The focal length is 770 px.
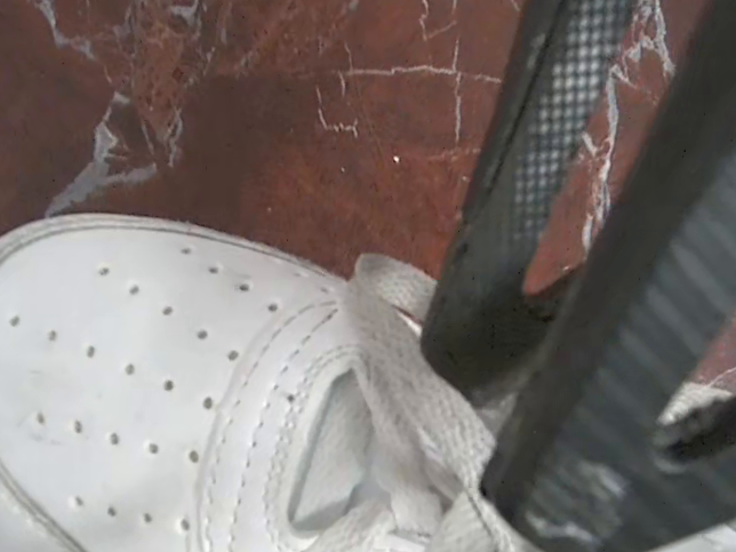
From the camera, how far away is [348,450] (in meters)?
0.131

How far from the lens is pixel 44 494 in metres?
0.138

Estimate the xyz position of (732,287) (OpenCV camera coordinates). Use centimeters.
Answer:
(2.9, 0.1, 6.4)

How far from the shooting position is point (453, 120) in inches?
9.13

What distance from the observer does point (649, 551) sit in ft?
0.253

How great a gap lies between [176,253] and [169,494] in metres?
0.044

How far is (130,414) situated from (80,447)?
11 millimetres

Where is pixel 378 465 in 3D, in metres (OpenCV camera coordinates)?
(0.002, 0.030, 0.125)

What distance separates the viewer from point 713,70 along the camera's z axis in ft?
0.201

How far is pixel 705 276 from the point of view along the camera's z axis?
6.3 centimetres

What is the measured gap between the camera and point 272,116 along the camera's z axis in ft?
0.729

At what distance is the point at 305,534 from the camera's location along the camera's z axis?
0.414ft

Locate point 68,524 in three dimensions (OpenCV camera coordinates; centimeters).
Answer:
(-5.7, 4.4, 13.8)

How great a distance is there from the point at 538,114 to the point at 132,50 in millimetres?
156

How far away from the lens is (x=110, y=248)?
0.492ft

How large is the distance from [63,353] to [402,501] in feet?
0.220

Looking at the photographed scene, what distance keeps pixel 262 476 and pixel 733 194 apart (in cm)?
8.9

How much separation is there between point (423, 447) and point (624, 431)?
2.19 inches
